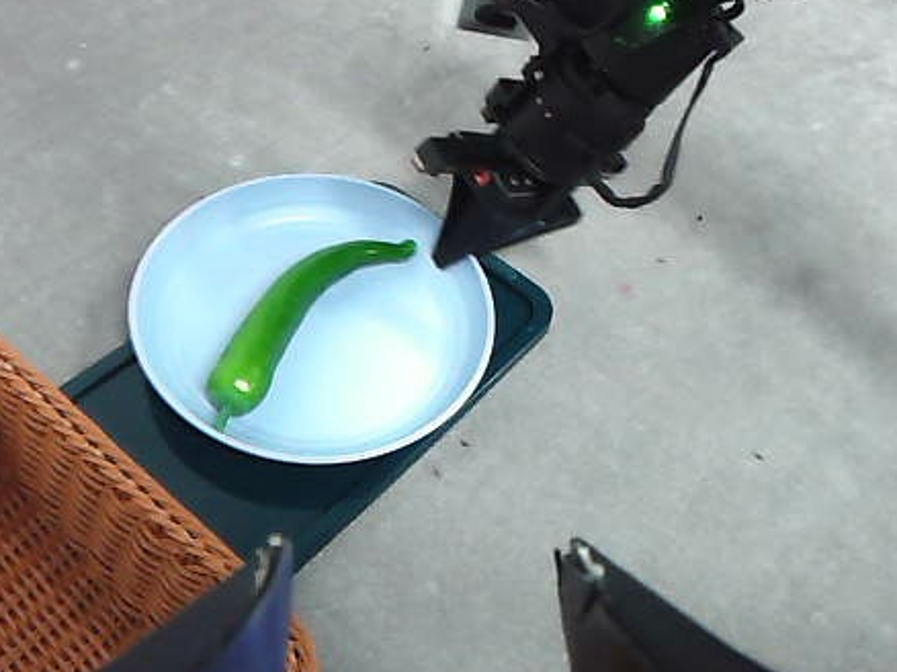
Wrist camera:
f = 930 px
### how far forward along the approach axis is the pepper relative to the finger tips
39.0 cm.

### Estimate how far the plate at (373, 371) sits to the left or right of the gripper tips.
3.2 cm to the left.

### Range to the tray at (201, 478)?
47.8 cm.

### if the hand moves 20 cm straight ahead, does it still fall short of the plate
Yes.

### Q: lateral offset of the pepper from the end effector's fingertips.
7.6 cm to the left.

